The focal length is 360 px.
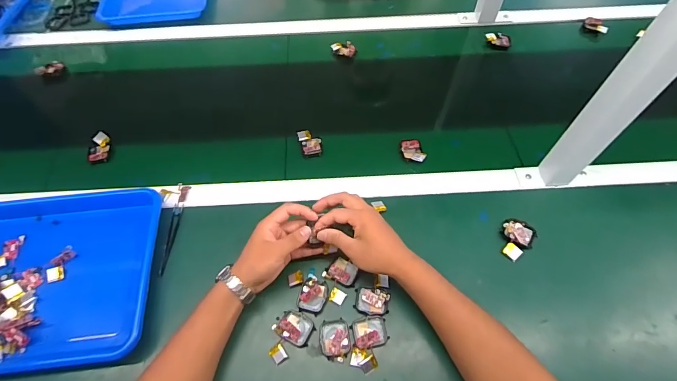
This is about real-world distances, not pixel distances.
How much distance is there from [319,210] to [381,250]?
110 millimetres

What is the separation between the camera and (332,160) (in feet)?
2.050

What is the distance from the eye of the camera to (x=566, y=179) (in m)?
0.570

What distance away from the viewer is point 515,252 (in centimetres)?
52.0

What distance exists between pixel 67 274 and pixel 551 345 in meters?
0.668

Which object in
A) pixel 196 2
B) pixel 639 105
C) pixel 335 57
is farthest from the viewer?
pixel 196 2

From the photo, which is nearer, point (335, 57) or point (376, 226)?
point (376, 226)

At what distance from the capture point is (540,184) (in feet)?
1.928

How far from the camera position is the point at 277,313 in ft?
1.630

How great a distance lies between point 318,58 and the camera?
0.766 metres

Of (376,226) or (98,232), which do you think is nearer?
(376,226)

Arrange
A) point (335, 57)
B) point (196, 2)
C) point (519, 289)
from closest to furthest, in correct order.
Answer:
1. point (519, 289)
2. point (335, 57)
3. point (196, 2)

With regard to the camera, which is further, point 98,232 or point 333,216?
point 98,232

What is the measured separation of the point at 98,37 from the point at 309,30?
473mm

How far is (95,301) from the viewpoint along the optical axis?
50.0 centimetres

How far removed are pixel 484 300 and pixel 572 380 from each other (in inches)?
5.12

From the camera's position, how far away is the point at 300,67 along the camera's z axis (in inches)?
30.26

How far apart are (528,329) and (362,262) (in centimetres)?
24.2

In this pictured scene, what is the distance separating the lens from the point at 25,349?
0.468 meters

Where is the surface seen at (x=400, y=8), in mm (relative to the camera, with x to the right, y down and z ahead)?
(159, -462, 918)

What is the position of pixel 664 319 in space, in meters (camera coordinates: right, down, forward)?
(0.431, 0.171, 0.478)

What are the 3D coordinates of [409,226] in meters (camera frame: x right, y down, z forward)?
(0.113, 0.058, 0.576)

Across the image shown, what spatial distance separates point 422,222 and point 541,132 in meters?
0.254
